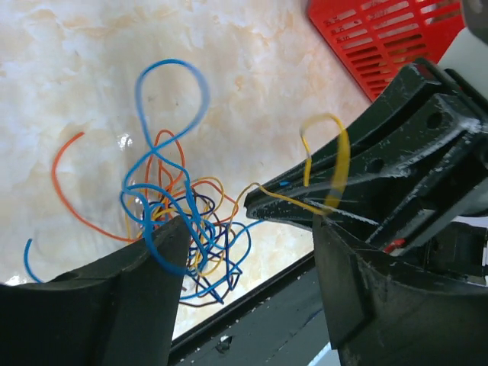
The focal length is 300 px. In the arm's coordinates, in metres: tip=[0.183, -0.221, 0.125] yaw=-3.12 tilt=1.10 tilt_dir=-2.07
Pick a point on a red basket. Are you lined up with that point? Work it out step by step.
Red basket: pixel (377, 36)
Going straight down, the gripper lands at: (151, 210)
Offset right in the picture: about 0.226 m
Offset up in the picture: about 0.186 m
Picture right, in the arm's axes = (cos(yaw), sin(yaw)) = (cos(-3.12), sin(-3.12)) = (-1.000, -0.022)
Picture up, in the arm's axes = (-sin(yaw), cos(yaw)) = (0.022, -1.000)
Move = offset right * picture right + offset up * picture up = 0.226 * (-1.000, -0.022) + 0.186 * (0.022, -1.000) = (-0.222, -0.191) m
Goal = tip + move = (0.183, -0.221) + (-0.222, -0.191) = (-0.039, -0.412) m
Length of the move = sqrt((-0.222)^2 + (-0.191)^2) = 0.293 m
Lined up (within 0.02 m)? 0.293 >= 0.02, so no
